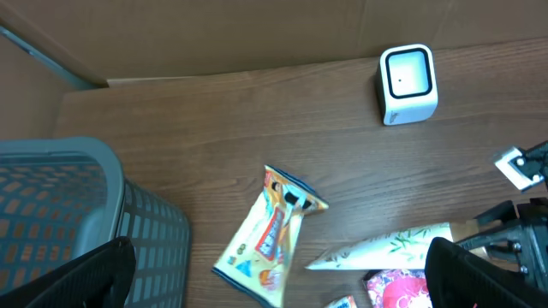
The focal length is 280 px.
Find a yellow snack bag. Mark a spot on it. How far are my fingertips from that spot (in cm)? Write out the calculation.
Where the fingertips would meet: at (272, 253), depth ≈ 9.5 cm
Yellow snack bag: at (253, 262), depth ≈ 46.9 cm
Ahead = object depth - fingertip depth = 46.9 - 9.5 = 37.4 cm
Right of the fingertips ≈ -3.5 cm
Down from the fingertips ≈ 14.8 cm
Distance = sqrt(ahead^2 + right^2 + down^2) = sqrt(37.4^2 + (-3.5)^2 + 14.8^2) = 40.4 cm
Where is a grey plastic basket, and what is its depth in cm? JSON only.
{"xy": [73, 205], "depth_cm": 50.6}
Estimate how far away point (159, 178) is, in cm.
59.3
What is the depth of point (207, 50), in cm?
61.2
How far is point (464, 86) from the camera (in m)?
0.54
